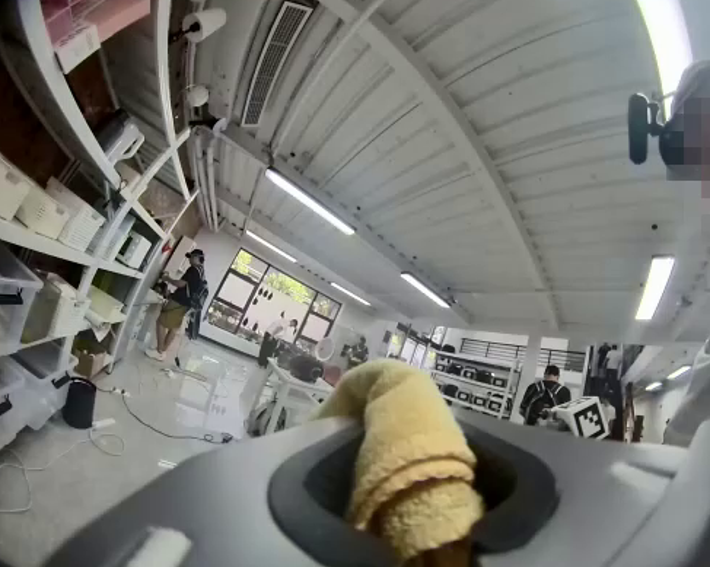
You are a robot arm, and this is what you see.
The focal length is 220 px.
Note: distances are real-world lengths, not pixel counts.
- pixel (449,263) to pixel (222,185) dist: 14 ft
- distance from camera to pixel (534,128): 3 ft
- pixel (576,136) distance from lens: 3 ft
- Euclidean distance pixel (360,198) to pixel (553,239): 7 ft
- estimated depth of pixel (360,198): 9 ft
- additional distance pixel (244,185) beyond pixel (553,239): 6 ft
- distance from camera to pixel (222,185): 13 ft
